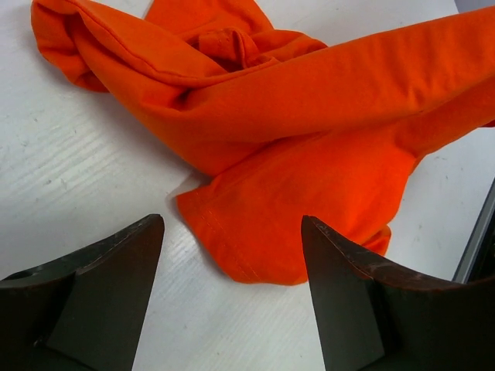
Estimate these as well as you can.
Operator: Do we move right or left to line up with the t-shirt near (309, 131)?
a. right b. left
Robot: a
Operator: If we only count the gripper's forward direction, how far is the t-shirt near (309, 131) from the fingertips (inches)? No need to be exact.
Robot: 2 inches
